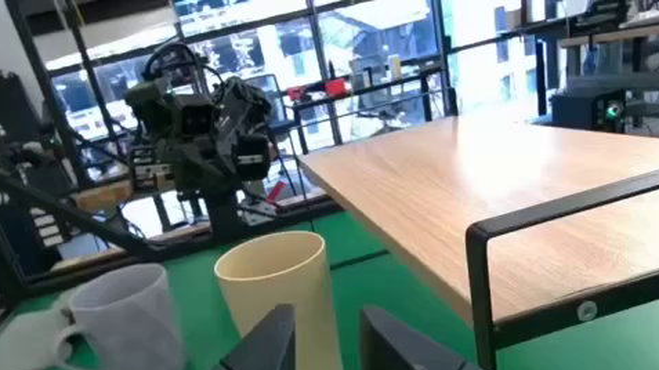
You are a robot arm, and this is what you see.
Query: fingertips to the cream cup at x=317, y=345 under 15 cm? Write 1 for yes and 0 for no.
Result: 0
